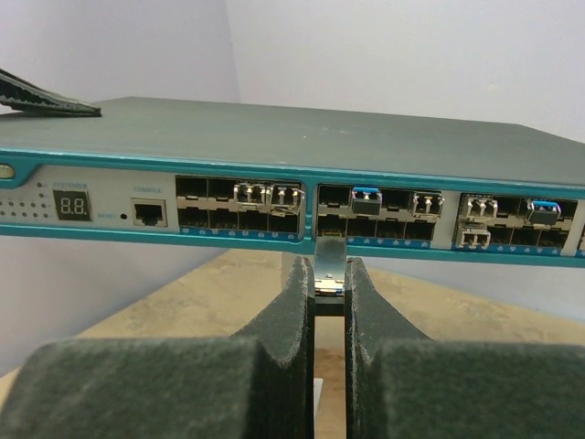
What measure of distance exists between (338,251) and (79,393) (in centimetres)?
12.5

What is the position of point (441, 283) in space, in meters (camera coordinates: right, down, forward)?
(0.256, 0.109, 0.654)

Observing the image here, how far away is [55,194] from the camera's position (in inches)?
7.53

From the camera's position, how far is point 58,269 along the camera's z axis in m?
0.608

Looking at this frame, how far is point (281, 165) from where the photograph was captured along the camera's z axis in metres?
0.179

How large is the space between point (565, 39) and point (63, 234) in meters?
0.550

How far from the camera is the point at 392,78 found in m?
0.603

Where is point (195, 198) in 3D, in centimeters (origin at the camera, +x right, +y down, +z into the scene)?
(-4.4, -0.9, 18.7)

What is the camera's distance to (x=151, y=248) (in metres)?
0.718

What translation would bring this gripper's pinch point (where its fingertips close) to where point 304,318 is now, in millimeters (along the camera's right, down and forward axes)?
(-11, -5, -53)

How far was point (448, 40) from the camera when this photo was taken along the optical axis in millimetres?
535

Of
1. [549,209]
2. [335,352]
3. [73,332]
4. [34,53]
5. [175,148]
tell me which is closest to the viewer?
[549,209]

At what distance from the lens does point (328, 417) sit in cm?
40.5

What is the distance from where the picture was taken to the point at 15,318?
0.578 metres

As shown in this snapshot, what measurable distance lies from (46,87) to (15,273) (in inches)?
9.91

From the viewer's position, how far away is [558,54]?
1.492 feet

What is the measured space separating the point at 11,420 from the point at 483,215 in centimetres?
17.8

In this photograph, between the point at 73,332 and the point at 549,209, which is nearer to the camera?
the point at 549,209

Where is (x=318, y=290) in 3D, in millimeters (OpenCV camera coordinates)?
(8, 22, 122)

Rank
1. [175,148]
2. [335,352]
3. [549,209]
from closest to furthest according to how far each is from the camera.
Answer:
[549,209]
[175,148]
[335,352]

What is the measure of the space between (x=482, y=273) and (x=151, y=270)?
1.845 feet

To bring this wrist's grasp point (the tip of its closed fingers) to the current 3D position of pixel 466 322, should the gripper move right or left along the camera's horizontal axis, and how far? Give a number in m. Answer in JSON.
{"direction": "right", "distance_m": 0.231}

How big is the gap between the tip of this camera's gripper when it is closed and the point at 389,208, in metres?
0.057

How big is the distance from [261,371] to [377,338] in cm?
4.5

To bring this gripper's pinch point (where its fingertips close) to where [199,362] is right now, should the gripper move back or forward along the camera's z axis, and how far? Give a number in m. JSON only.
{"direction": "back", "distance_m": 0.112}

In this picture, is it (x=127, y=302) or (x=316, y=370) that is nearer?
(x=316, y=370)

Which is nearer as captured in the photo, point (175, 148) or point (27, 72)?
point (175, 148)
